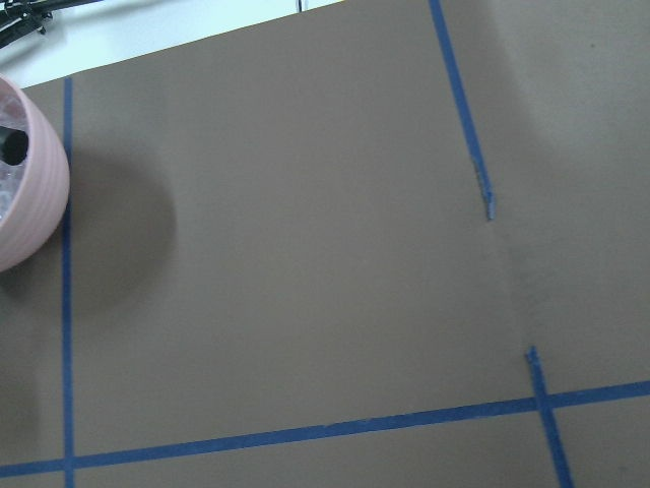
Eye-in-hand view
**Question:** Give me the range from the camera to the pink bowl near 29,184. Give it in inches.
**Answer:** about 14.9 inches

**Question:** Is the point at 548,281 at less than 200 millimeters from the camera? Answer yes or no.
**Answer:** no

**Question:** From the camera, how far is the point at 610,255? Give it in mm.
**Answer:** about 365 millimeters

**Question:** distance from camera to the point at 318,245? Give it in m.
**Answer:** about 0.415 meters

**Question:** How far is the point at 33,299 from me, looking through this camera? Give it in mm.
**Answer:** about 461 millimeters

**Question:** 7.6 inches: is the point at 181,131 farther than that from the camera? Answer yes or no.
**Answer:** yes

